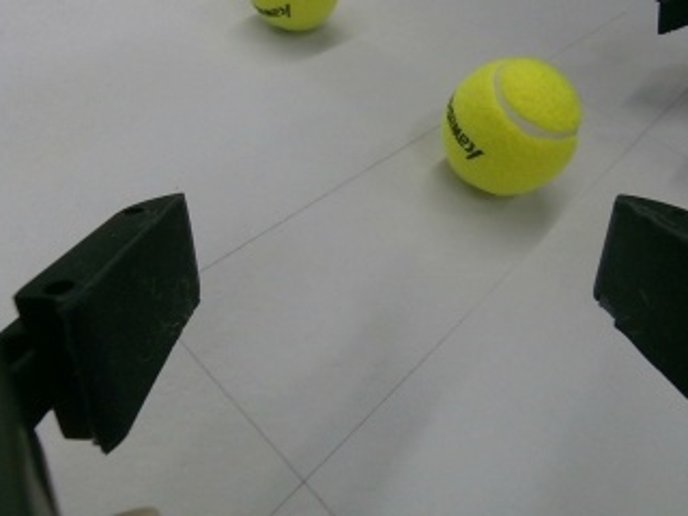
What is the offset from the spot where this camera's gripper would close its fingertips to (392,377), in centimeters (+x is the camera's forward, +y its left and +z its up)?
(6.9, -0.8, -5.0)

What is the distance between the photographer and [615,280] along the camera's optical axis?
88 mm

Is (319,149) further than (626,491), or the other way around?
(319,149)

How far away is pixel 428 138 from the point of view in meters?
0.274

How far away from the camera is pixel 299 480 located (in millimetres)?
151

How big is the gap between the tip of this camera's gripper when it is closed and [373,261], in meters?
0.104

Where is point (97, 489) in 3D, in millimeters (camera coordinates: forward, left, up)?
(145, 75, -70)

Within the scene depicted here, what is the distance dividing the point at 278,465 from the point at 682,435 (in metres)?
0.154

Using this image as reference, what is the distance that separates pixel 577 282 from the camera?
215mm

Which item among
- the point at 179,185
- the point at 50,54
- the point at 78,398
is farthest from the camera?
the point at 50,54

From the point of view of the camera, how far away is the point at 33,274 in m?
0.193

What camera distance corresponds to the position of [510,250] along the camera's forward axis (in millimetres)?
224

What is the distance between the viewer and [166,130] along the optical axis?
0.839 feet

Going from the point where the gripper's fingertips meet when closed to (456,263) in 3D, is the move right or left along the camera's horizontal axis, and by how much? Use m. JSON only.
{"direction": "right", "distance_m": 0.043}

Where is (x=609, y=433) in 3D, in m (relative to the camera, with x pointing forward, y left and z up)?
(0.171, -0.101, -0.067)

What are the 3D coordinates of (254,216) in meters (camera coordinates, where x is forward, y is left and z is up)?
(0.221, 0.041, 0.020)

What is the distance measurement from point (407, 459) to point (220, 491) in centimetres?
6.1

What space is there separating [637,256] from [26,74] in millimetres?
324

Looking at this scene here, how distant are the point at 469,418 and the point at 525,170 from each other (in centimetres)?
11.4

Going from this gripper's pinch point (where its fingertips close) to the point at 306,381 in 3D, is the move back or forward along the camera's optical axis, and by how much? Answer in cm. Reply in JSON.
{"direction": "forward", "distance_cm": 6.5}

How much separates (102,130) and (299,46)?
145mm

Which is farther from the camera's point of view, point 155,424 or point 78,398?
point 155,424

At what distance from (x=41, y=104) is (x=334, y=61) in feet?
0.572

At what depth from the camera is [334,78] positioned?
0.995 feet

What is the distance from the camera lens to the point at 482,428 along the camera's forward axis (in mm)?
167

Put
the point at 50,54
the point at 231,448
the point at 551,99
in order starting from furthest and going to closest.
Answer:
the point at 50,54 > the point at 551,99 > the point at 231,448
